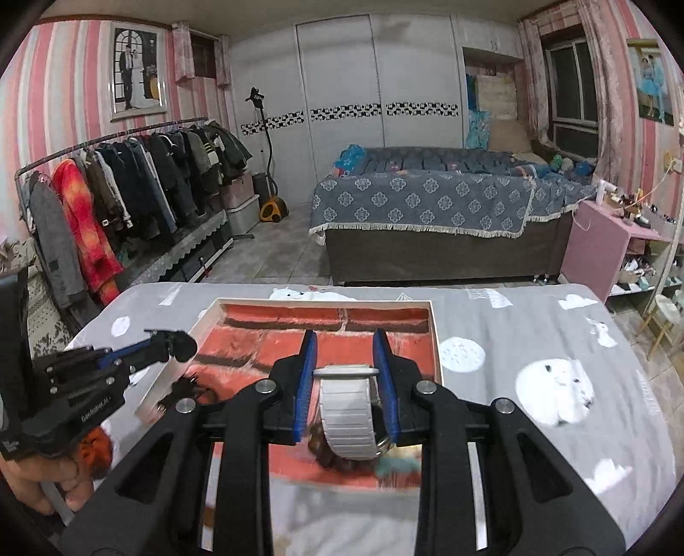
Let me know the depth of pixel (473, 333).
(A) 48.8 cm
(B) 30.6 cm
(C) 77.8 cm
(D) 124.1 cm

B

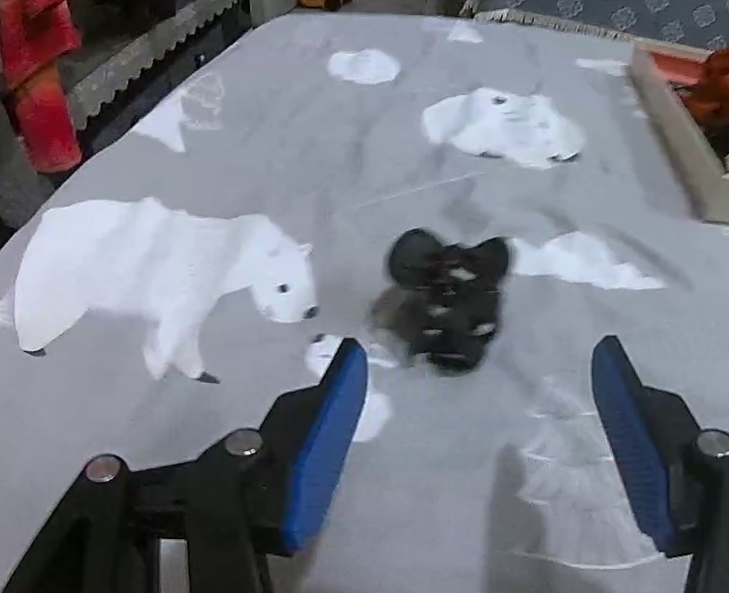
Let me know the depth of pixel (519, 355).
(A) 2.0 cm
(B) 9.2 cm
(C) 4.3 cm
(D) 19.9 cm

D

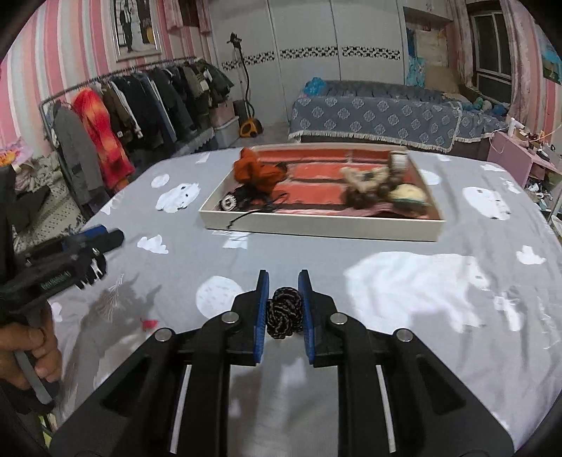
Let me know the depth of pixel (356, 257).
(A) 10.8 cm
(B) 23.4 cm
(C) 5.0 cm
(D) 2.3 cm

B

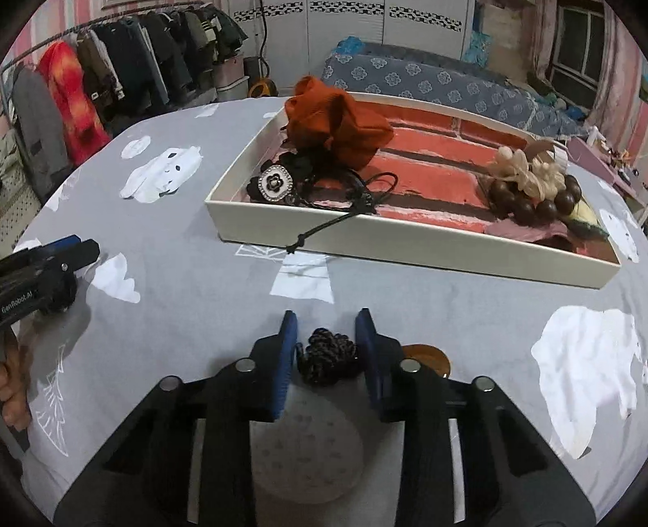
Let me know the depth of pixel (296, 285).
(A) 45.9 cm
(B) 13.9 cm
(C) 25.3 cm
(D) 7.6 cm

B

